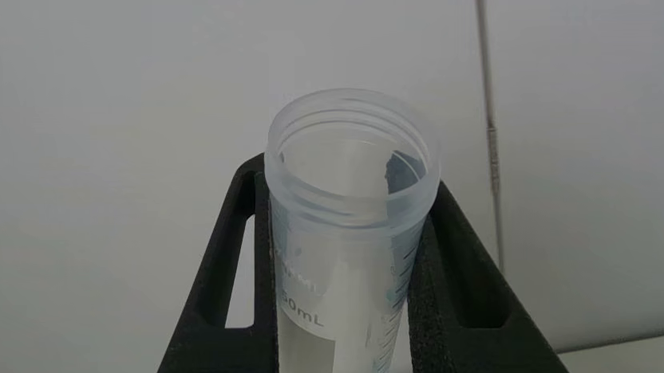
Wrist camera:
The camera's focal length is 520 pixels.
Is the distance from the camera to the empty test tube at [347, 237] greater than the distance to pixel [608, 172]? no
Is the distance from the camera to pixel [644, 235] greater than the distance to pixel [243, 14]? yes
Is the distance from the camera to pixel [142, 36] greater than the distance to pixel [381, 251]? yes
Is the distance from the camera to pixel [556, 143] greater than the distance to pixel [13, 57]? yes
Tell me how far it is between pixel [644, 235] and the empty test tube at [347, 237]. 0.318 m
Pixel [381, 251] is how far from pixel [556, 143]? 0.236 m
